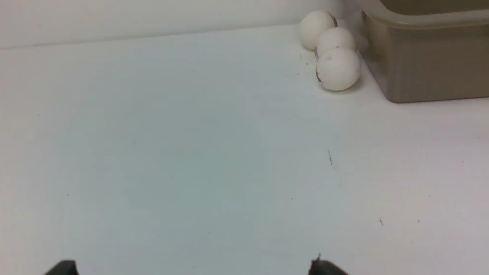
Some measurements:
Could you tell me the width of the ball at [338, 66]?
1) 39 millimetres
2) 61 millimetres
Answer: 1
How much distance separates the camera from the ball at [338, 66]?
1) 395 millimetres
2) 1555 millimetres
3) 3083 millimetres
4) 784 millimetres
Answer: 1
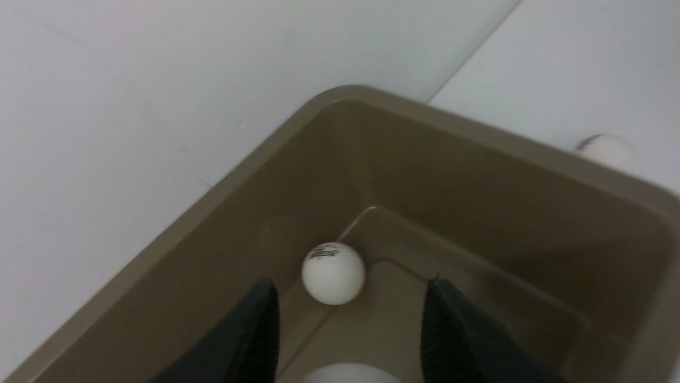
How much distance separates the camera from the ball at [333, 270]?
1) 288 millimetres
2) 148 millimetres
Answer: 1
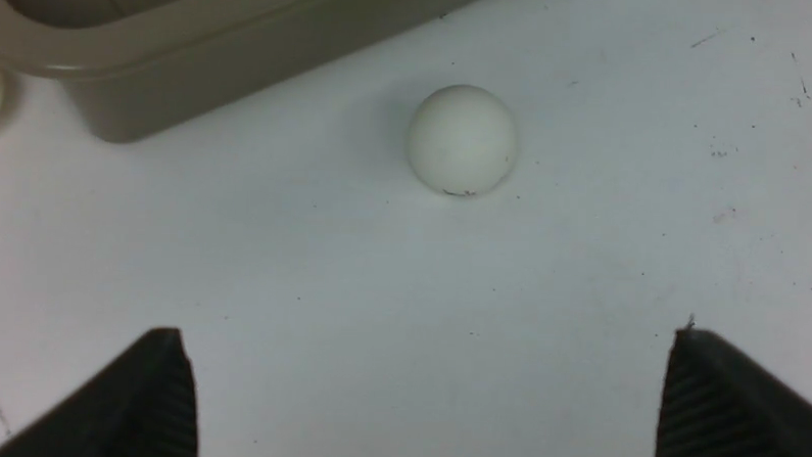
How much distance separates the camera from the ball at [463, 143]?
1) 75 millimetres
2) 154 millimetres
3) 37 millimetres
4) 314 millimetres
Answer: 4
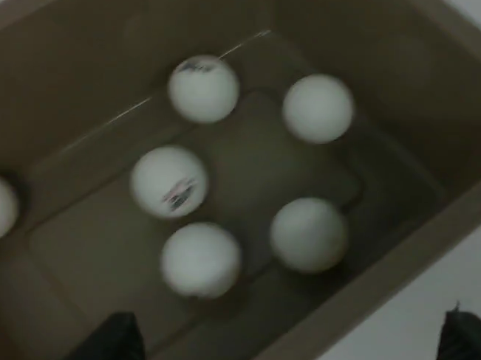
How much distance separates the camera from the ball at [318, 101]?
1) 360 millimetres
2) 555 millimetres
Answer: 1
